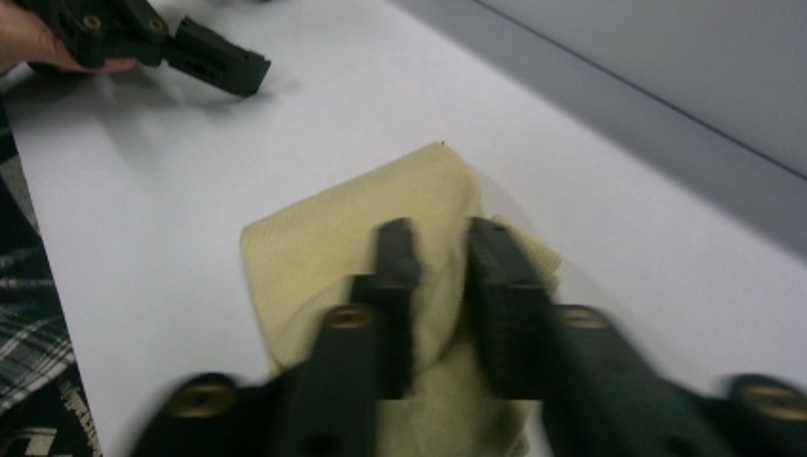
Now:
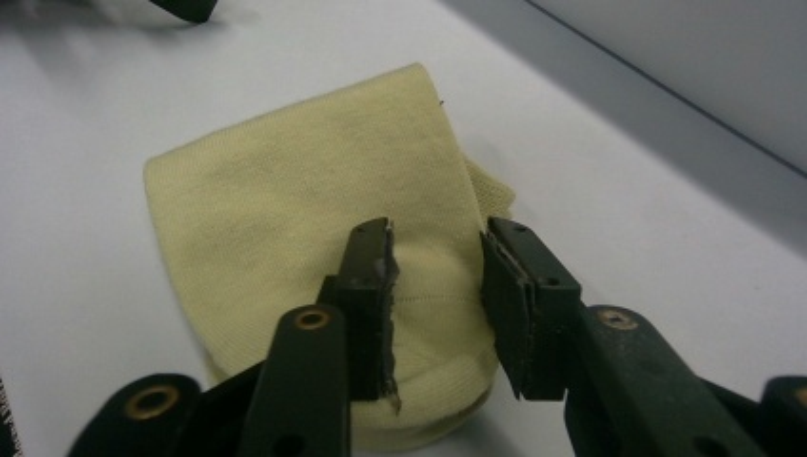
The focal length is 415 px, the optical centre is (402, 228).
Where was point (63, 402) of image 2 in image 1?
out of view
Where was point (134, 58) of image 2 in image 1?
[194, 134]
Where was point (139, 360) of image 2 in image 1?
hidden
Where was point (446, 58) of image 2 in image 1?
[482, 113]
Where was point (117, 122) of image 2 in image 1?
[183, 198]
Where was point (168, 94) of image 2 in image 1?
[226, 167]
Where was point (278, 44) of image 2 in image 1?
[322, 111]
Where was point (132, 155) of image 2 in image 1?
[197, 228]
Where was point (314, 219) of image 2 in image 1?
hidden
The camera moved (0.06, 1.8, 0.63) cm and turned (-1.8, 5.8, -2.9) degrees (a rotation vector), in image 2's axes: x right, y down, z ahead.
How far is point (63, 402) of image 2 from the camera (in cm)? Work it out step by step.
Same point in image 1: out of view, so can't triangulate
Depth by eye ~ 11.5 cm
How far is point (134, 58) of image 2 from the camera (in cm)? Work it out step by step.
Same point in image 1: (194, 134)
Lens distortion: small
With the camera's turn undone = (194, 134) rotated by (1.8, -5.8, 2.9) degrees = (142, 102)
Disparity in y = 102 - 58 = 44 px
Pixels from centre = 102 - 228 = -126 px
Depth = (focal length * move down - pixels from centre * move ahead) / disparity = (415 * 1.8 - (-126) * 0.63) / 44 = (747 - (-79.38)) / 44 = 826.38 / 44 = 18.8 cm
